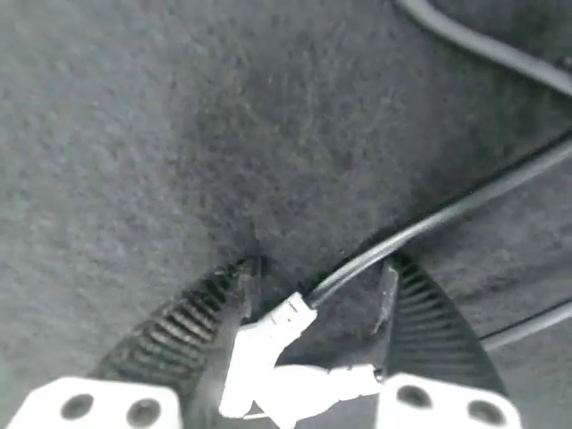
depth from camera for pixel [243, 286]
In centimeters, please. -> Roughly 10.9 cm.
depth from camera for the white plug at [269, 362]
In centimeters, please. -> Roughly 12.5 cm.
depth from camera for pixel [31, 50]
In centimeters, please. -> Roughly 8.1 cm.
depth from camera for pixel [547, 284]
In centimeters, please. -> Roughly 12.6 cm.
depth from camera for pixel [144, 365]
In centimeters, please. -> Roughly 8.3 cm.
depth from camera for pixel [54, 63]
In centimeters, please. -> Roughly 8.2 cm.
